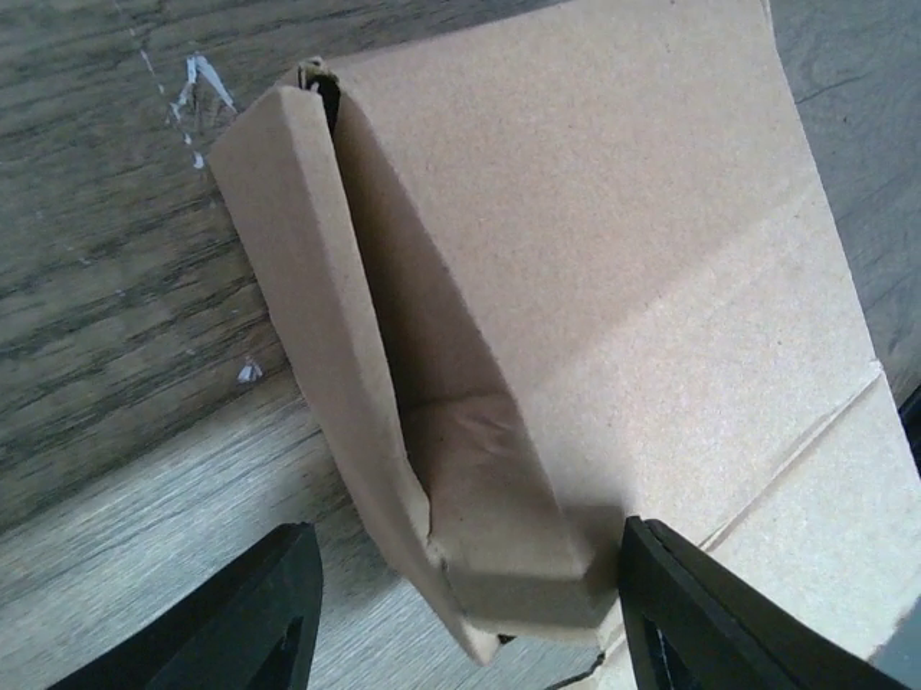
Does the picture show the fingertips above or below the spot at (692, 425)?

below

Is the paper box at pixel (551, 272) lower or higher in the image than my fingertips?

higher

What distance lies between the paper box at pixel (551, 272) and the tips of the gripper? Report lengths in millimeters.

49

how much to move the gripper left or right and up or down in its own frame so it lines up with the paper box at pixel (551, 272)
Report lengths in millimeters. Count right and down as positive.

[12, -47]

